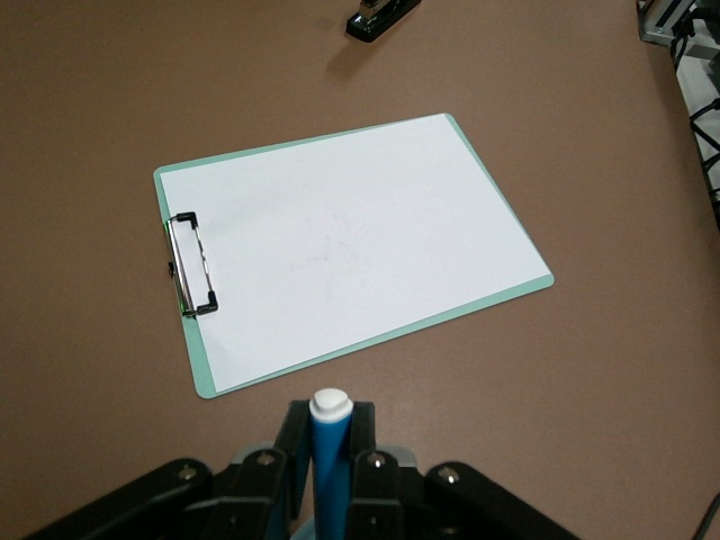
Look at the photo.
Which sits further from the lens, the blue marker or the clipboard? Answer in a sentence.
Between the clipboard and the blue marker, the more distant from the lens is the clipboard.

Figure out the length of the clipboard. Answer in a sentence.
The longest side of the clipboard is approximately 31.0cm.

